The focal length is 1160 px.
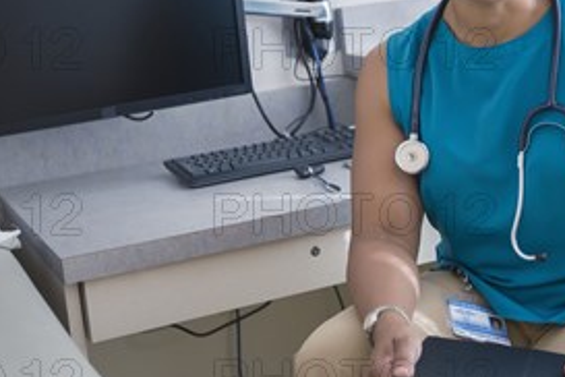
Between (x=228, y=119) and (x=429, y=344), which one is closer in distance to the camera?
(x=429, y=344)

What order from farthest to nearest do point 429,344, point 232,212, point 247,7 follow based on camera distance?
point 247,7, point 232,212, point 429,344

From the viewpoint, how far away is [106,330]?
1.84m

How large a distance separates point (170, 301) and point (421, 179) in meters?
0.45

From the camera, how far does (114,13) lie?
212 cm

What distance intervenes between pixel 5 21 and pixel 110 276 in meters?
0.53

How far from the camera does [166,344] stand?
255cm

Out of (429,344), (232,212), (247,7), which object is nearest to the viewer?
(429,344)

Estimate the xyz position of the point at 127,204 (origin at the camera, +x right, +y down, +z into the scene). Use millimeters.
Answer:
(-267, 25, 2068)

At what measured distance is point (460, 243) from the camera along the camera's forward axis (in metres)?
1.73

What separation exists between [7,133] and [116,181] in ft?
0.80

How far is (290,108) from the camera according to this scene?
2.51 meters

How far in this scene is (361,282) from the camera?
5.57 ft

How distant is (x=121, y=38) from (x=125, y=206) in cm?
31

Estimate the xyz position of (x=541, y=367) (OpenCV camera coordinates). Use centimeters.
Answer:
(32, 22, 144)

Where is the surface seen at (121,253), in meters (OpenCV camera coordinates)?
(-0.24, 0.10, 1.80)

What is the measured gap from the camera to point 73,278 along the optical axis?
1.78 m

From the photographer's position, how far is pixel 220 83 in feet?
7.29

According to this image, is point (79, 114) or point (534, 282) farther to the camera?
point (79, 114)

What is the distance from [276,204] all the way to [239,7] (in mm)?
463

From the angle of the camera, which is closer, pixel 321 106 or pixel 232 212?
pixel 232 212

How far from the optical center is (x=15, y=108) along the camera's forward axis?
6.91 ft

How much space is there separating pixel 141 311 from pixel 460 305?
51 centimetres
